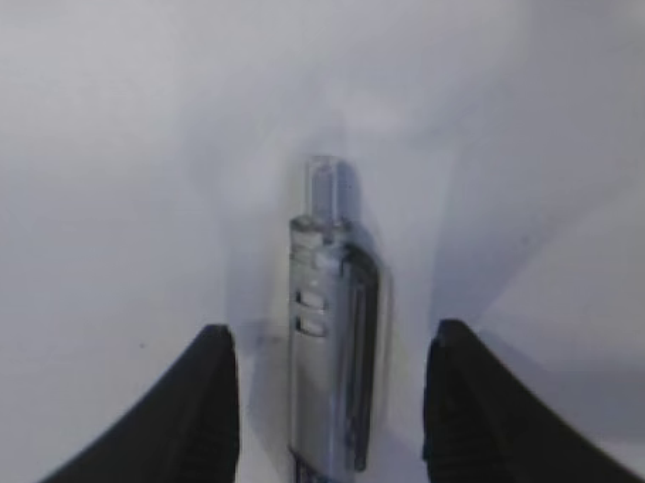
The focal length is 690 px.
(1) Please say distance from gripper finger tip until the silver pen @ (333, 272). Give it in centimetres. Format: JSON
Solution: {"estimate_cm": 1.3}
